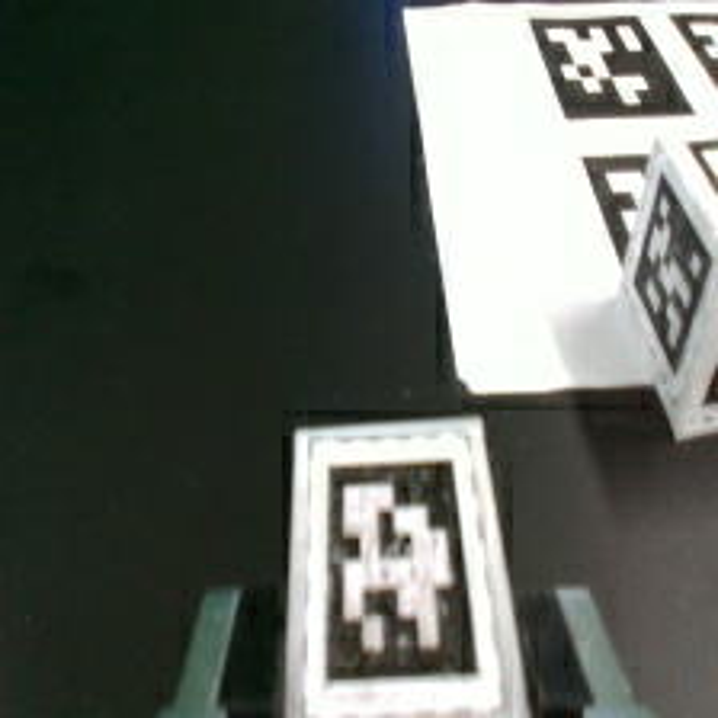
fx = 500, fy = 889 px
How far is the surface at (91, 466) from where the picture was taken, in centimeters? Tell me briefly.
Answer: 11.7 centimetres, roughly.
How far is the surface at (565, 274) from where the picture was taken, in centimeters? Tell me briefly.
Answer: 14.5 centimetres, roughly.
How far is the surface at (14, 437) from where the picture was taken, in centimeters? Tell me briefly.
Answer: 12.0 centimetres, roughly.
